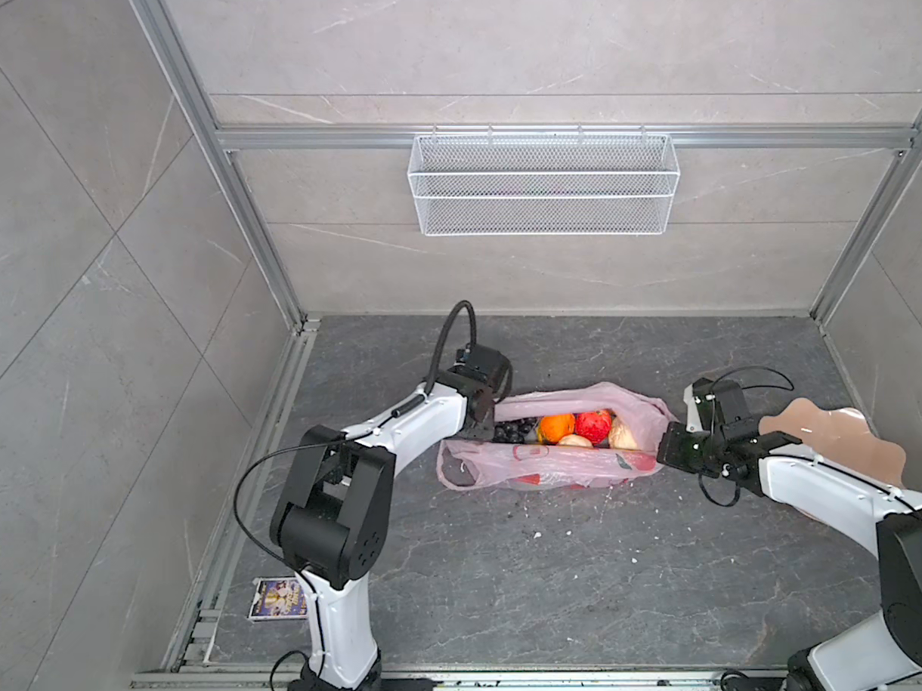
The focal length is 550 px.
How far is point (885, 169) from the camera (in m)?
1.00
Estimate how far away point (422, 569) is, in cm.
87.4
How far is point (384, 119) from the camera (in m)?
0.93
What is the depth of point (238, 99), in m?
0.91
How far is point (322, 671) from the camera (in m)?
0.63
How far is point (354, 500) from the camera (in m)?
0.51
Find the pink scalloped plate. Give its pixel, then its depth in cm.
(845, 434), 99.4 cm
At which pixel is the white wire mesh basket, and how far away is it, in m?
(447, 199), 1.007 m
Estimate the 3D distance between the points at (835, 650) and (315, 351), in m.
1.03
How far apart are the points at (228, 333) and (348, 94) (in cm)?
47.9
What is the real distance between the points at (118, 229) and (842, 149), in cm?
115.1
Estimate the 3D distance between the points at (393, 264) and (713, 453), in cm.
76.1
